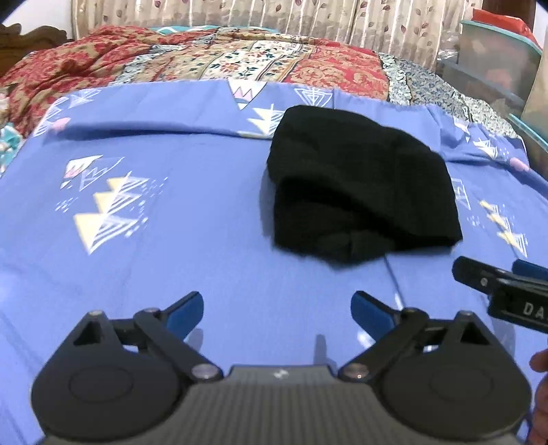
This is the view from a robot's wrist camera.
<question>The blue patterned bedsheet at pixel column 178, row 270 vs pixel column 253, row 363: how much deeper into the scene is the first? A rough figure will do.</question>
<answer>5cm</answer>
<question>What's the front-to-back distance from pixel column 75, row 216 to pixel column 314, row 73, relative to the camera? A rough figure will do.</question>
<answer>24cm</answer>
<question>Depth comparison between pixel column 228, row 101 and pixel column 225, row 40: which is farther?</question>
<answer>Pixel column 225, row 40</answer>
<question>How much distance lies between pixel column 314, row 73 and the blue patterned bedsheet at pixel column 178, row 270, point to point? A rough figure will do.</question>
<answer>49cm</answer>
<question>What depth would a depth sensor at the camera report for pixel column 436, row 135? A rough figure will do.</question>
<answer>42cm</answer>
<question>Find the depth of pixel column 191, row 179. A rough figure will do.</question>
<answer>30cm</answer>
